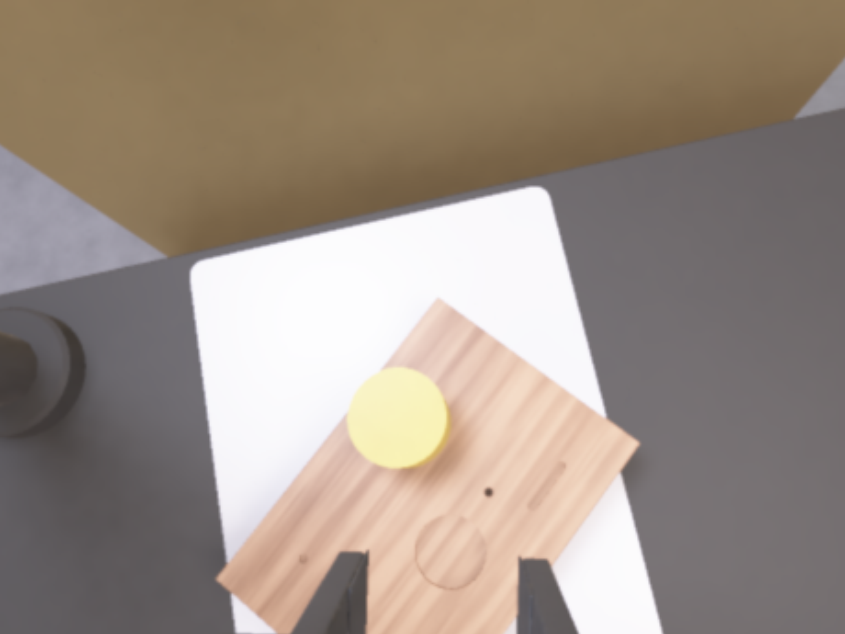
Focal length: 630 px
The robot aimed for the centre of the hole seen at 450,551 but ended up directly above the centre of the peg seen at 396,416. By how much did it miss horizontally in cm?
8.0
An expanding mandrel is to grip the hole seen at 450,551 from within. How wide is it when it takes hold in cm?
4.2
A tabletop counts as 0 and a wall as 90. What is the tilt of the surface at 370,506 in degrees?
0
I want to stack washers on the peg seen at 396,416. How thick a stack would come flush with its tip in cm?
4.1
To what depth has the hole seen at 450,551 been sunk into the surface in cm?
0.5
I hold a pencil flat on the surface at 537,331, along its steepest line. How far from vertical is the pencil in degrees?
90
